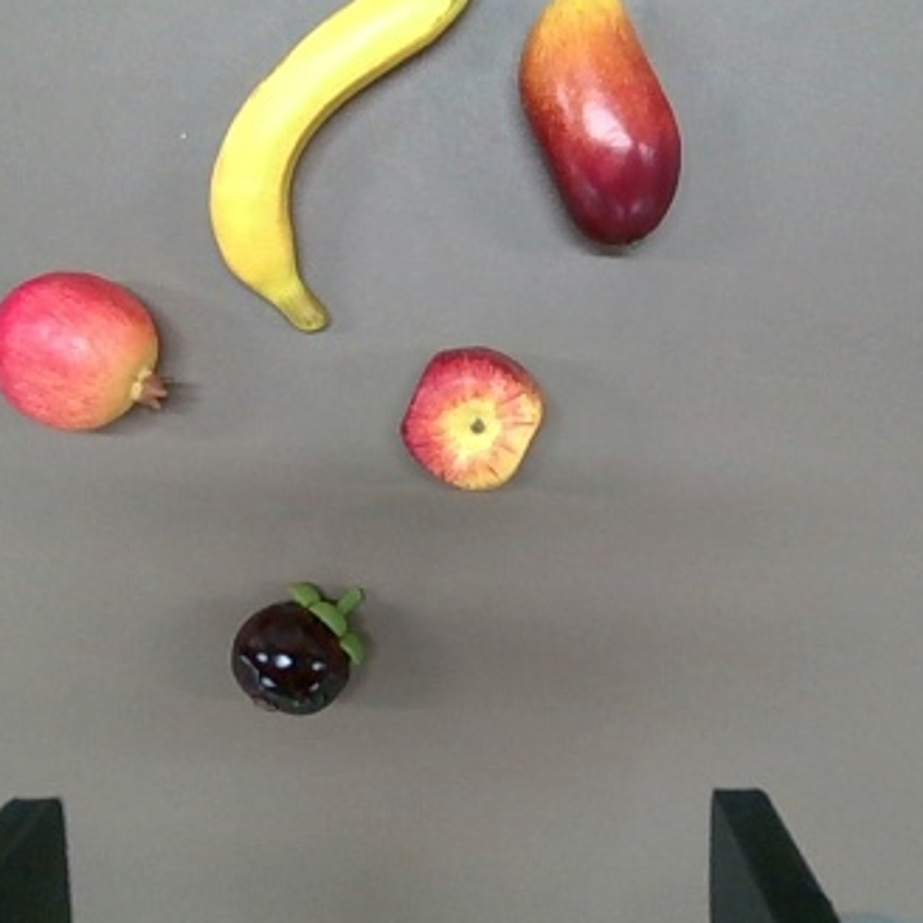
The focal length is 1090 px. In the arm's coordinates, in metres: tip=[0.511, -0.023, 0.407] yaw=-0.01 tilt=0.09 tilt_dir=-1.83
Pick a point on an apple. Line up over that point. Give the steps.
Apple: pixel (474, 417)
Going straight down, the gripper lands at: (460, 405)
Gap right in the image ≈ 0.007 m
Gap up in the image ≈ -0.007 m
Image right, in the arm's axes = (cos(yaw), sin(yaw)) = (cos(-0.01), sin(-0.01)) = (1.000, -0.010)
Image up, in the arm's axes = (-sin(yaw), cos(yaw)) = (0.010, 1.000)
Move = gap right * image right + gap up * image up = 0.007 * (1.000, -0.010) + (-0.007) * (0.010, 1.000) = (0.007, -0.007) m
Target = tip + move = (0.511, -0.023) + (0.007, -0.007) = (0.518, -0.030) m
Distance to move = sqrt(0.007^2 + (-0.007)^2) = 0.010 m
Already lined up (within 0.02 m)? 0.010 < 0.02, so yes
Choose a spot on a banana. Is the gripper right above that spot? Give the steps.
Banana: pixel (310, 128)
Going straight down, the gripper lands at: (460, 405)
Gap right in the image ≈ -0.069 m
Gap up in the image ≈ 0.130 m
Image right, in the arm's axes = (cos(yaw), sin(yaw)) = (cos(-0.01), sin(-0.01)) = (1.000, -0.010)
Image up, in the arm's axes = (-sin(yaw), cos(yaw)) = (0.010, 1.000)
Move = gap right * image right + gap up * image up = -0.069 * (1.000, -0.010) + 0.130 * (0.010, 1.000) = (-0.068, 0.131) m
Target = tip + move = (0.511, -0.023) + (-0.068, 0.131) = (0.443, 0.108) m
Distance to move = sqrt((-0.068)^2 + 0.131^2) = 0.148 m
Lined up (within 0.02 m)? 0.148 >= 0.02, so no
